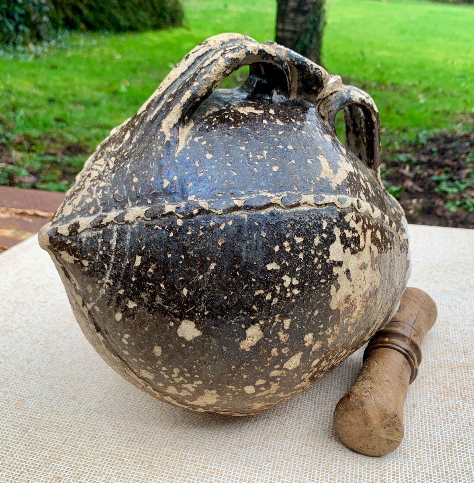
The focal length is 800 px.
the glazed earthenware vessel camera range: 542 millimetres
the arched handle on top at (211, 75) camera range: 568 millimetres
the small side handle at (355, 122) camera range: 685 millimetres
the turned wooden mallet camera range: 630 millimetres
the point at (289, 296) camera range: 551 millimetres
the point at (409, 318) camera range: 705 millimetres
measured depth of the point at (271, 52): 586 millimetres
